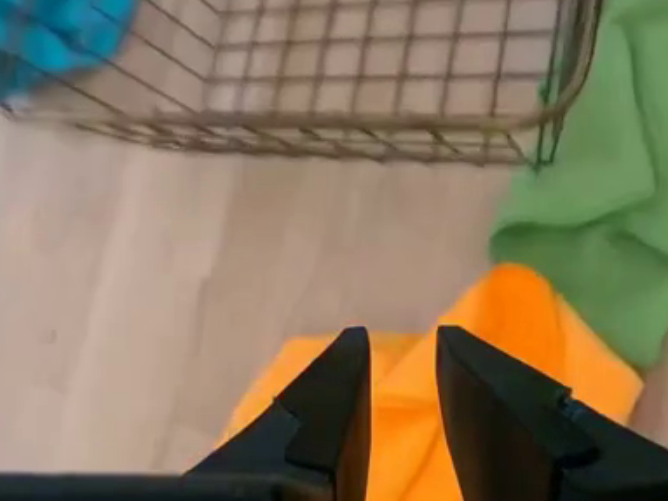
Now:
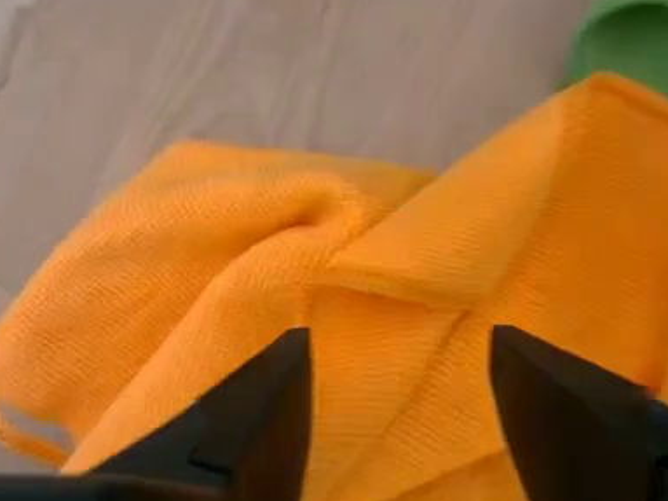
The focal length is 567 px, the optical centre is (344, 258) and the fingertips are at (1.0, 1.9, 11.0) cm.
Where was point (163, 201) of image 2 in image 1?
[287, 374]
